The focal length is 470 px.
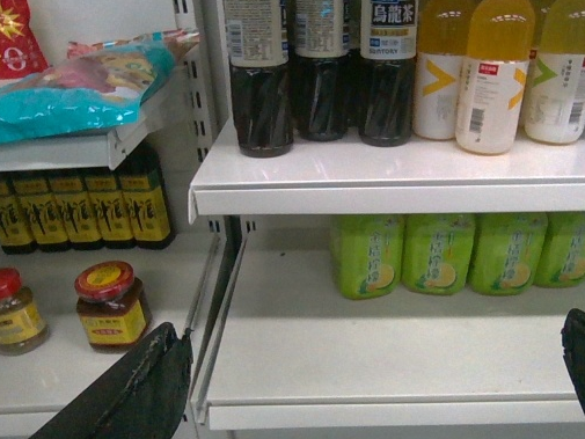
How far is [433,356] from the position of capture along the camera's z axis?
61.6 centimetres

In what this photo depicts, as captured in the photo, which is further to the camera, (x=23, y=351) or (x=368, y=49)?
(x=23, y=351)

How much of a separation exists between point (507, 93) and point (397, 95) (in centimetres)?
12.0

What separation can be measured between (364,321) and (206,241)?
362 mm

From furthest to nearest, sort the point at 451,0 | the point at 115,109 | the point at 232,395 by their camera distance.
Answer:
the point at 232,395 → the point at 451,0 → the point at 115,109

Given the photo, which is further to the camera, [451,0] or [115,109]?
[451,0]

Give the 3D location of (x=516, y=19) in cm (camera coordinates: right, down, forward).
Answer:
(22.5, -20.4, 45.8)

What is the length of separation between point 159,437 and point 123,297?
22.50 inches

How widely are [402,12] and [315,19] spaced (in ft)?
0.313

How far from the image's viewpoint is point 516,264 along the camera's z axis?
672 millimetres

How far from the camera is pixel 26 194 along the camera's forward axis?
2.726 feet

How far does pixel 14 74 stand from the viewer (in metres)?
0.731

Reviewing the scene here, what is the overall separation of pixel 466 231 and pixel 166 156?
0.538 m

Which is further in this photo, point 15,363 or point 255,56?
point 15,363

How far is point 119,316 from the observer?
0.622 m

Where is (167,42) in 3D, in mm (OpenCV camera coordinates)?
(-183, -261, 702)

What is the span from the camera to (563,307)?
0.677 m

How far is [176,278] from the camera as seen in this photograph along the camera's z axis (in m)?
0.799

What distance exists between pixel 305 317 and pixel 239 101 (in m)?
0.336

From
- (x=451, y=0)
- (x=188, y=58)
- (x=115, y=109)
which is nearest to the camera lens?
(x=115, y=109)

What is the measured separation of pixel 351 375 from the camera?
23.56 inches

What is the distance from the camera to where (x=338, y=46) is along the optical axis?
53.7cm

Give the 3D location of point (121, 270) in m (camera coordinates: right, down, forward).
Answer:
(-0.227, 0.067, 0.634)
